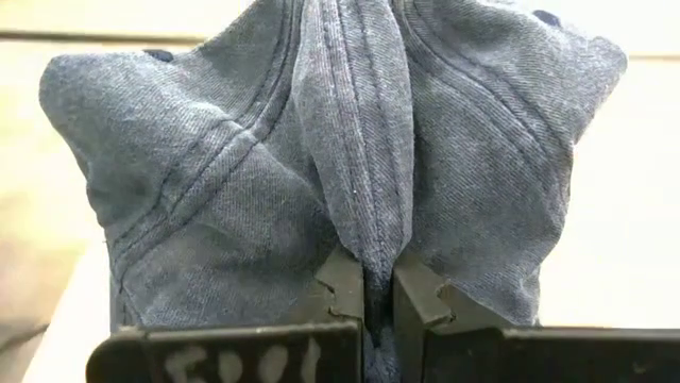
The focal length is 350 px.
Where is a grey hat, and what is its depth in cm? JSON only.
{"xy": [367, 126], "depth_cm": 9.5}
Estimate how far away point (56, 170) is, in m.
0.449
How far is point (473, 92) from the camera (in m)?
0.107
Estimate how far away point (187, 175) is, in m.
0.107
